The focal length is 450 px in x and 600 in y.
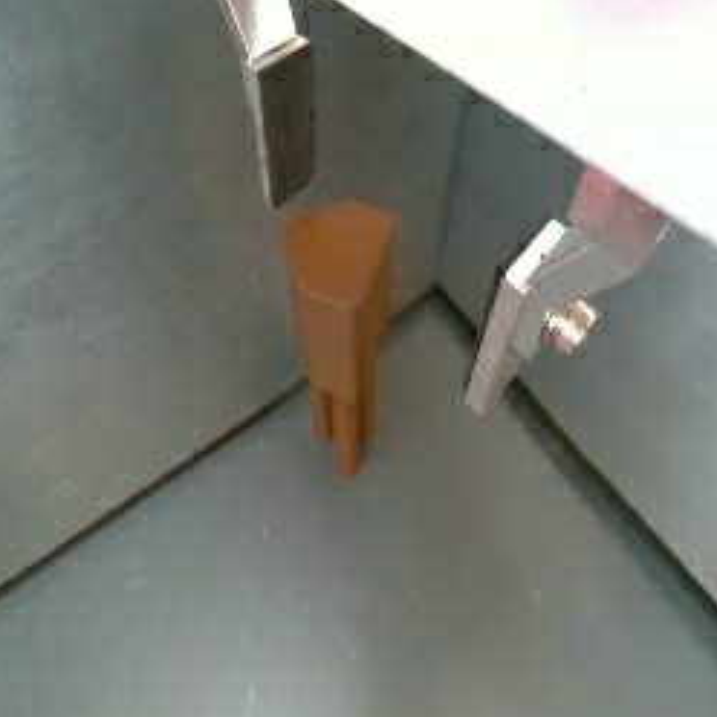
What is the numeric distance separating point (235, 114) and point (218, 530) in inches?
6.08

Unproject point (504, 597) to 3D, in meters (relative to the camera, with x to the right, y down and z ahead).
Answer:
(0.065, 0.080, 0.201)

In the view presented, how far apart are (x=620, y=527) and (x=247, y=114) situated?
0.779 feet

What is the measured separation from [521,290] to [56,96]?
8.09 inches

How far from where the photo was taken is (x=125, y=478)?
0.700ft

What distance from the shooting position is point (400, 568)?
0.21m

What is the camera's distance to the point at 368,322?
163mm

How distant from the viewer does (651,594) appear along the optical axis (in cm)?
20.2

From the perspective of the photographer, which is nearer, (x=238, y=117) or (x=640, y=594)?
(x=640, y=594)

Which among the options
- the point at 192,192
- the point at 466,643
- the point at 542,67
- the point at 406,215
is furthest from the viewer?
the point at 406,215

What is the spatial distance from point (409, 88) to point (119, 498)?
0.22 metres

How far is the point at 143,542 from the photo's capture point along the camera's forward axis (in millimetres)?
212

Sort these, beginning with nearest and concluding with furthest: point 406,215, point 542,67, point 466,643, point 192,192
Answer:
1. point 542,67
2. point 466,643
3. point 192,192
4. point 406,215

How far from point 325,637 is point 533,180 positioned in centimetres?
20.6

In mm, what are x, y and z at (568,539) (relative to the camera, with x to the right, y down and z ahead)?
(99, 64, 214)

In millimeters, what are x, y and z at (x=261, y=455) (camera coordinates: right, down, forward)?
(-51, 38, 235)

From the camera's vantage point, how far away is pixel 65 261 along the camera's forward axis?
7.77 inches

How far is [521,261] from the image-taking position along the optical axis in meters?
0.11

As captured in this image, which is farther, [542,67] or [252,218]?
[252,218]

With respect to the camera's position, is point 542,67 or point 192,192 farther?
point 192,192

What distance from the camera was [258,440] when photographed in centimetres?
23.9

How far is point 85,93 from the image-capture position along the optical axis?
0.20 m
